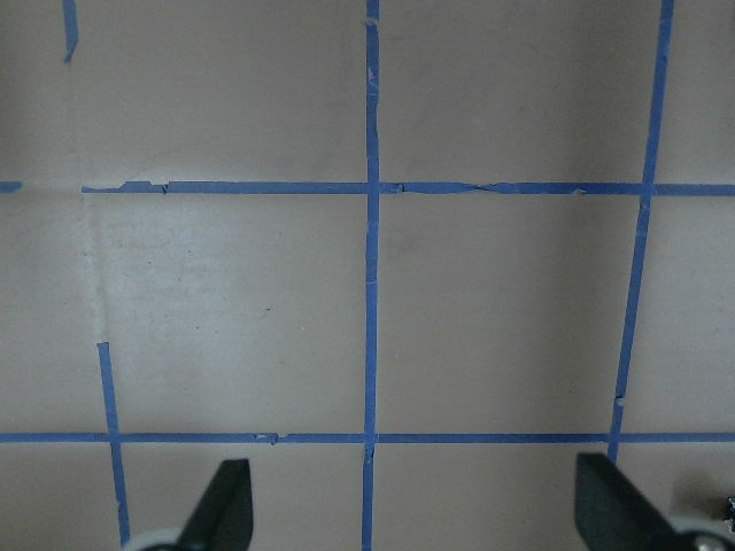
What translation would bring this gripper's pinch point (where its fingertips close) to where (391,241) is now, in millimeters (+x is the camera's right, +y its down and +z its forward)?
(7, -88, 315)

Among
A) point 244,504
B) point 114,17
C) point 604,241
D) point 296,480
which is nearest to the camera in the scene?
point 244,504

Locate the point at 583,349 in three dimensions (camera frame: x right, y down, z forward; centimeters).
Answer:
(20.1, 6.9, 50.1)

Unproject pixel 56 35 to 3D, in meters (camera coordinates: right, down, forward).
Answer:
(-0.255, -0.196, 0.433)

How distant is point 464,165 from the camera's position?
46.1 cm

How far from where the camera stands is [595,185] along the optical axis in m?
0.465

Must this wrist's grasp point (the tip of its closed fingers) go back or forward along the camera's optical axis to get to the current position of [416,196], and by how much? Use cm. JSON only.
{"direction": "forward", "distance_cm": 30.6}

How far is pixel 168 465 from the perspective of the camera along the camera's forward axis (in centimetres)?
52.5

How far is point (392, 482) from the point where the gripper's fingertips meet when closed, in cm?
40.1

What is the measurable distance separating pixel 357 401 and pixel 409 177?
0.709ft

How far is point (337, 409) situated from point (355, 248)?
158 mm

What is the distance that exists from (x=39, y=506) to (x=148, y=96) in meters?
0.420

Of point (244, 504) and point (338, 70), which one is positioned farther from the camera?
point (338, 70)

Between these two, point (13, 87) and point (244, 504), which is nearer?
point (244, 504)

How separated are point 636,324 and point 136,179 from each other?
0.469m

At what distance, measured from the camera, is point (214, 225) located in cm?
47.0

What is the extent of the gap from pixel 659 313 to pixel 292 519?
40.9 centimetres

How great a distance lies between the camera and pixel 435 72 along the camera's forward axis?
0.442 metres

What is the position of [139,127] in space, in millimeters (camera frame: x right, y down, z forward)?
(-194, -125, 451)

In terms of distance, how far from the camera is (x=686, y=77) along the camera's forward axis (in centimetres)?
44.5

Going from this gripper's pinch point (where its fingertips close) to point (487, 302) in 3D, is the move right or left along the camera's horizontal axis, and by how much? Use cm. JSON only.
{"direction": "right", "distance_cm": 9.6}

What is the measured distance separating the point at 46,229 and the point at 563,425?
51.1 cm

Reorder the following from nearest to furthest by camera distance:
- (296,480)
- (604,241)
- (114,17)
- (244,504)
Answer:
(244,504) < (114,17) < (604,241) < (296,480)

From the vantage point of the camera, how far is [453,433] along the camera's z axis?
0.521 metres

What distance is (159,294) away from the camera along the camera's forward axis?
19.08 inches

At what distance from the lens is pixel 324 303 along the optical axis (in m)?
0.488

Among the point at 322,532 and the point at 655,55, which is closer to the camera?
the point at 655,55
